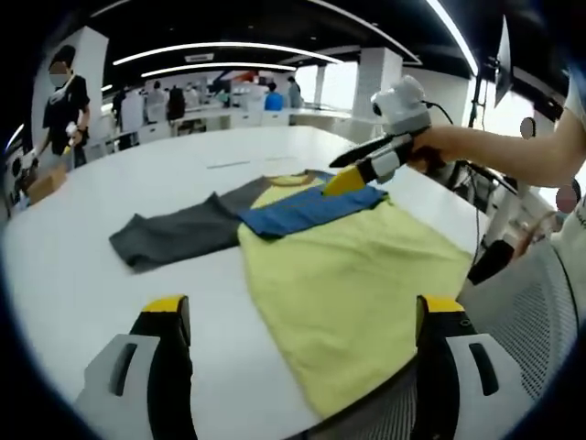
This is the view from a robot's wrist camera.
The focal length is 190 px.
1. Tell me how far into the scene the spot at pixel (270,124) sits, measured from the camera. Measure in mm. Tell me briefly.
Somewhere near 2282 mm.
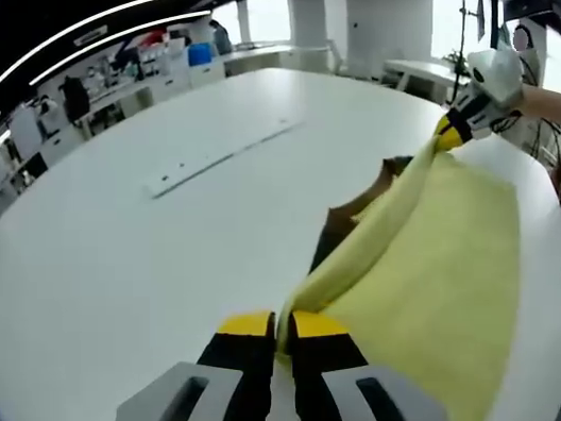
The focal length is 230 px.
2. Tell me how far into the scene the large white oval table located at (120,254) sits, measured from the camera. Measure in mm. Tell me briefly.
Somewhere near 194 mm.
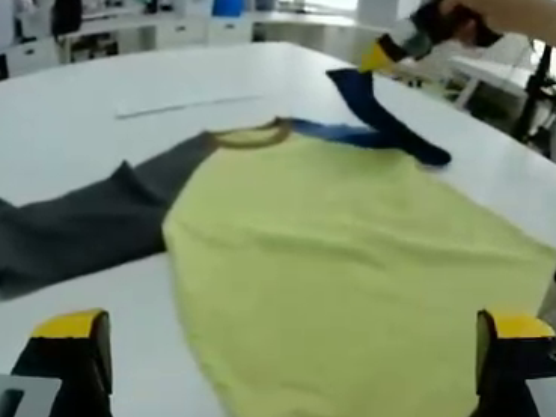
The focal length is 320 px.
3. Tell me how far into the scene the spot at pixel (401,363) sits, measured from the camera. Measure in mm. Tell me briefly.
Somewhere near 190 mm.
